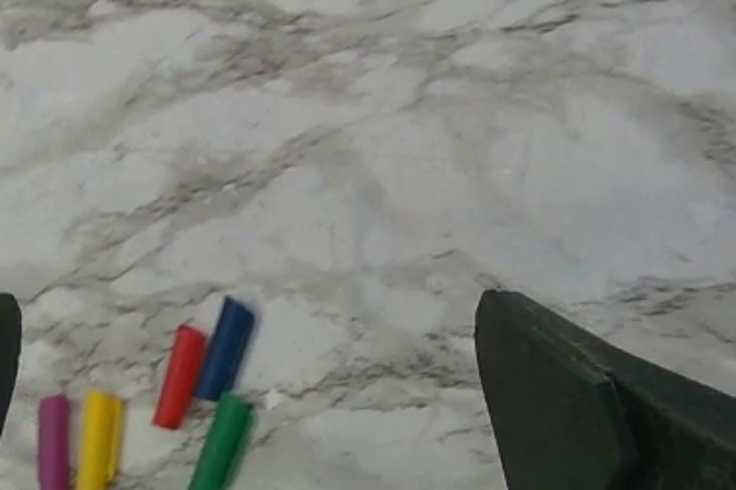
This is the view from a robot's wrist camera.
Question: To tow the green cap at (224, 443) toward the nearer side edge of the picture, do you pull it right?
A. no
B. yes
Answer: A.

Question: If the green cap at (224, 443) were pushed a little toward the left edge of the frame, would it get farther from the centre?
A. no
B. yes
Answer: B.

